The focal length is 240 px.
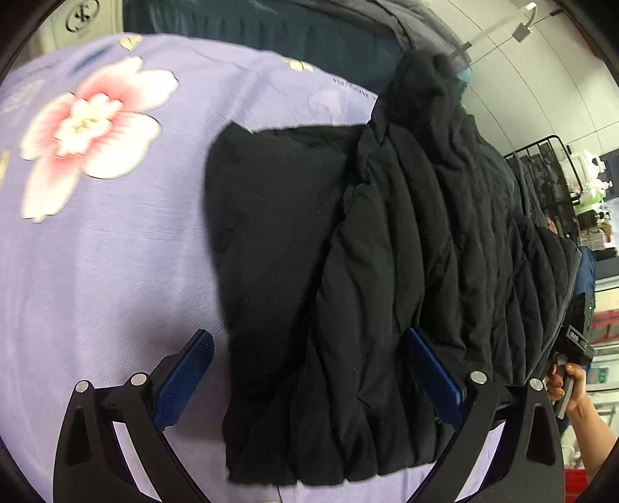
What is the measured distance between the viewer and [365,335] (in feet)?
0.284

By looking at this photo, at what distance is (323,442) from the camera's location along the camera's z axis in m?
0.071

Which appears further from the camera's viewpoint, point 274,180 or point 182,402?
point 274,180

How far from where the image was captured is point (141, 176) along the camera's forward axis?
122mm

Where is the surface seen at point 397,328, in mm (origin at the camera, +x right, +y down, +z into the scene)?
(38, 29, 96)

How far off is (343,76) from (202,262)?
682 millimetres

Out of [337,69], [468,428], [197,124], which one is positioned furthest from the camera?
[337,69]

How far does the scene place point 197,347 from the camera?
0.290 ft

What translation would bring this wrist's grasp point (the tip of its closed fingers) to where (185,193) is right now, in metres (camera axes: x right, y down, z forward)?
(-0.078, -0.077, 0.002)

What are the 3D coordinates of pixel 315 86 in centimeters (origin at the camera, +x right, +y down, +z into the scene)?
(0.6, -18.1, 20.0)

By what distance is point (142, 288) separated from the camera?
11.2cm

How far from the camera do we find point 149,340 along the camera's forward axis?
10.7cm

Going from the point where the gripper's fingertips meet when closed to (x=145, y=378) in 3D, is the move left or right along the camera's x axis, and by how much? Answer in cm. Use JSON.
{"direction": "left", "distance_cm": 5.6}

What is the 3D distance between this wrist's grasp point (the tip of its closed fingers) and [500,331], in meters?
0.145

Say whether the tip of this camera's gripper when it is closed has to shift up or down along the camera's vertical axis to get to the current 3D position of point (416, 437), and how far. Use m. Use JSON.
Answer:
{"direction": "down", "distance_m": 0.047}

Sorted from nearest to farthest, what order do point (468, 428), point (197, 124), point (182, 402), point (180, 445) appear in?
point (468, 428) < point (182, 402) < point (180, 445) < point (197, 124)

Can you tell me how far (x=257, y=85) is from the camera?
0.563 ft

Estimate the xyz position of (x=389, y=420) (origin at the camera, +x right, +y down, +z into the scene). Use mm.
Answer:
(36, 71, 85)

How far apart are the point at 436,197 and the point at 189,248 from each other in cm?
13.3

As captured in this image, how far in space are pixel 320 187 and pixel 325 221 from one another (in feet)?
0.066

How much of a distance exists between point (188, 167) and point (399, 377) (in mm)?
173

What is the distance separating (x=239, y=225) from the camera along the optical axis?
0.360ft

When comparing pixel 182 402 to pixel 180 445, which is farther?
pixel 180 445

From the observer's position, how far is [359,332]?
0.087 m

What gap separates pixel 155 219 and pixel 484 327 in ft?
0.640

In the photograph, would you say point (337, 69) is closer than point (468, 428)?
No

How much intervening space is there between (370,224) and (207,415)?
0.434 ft
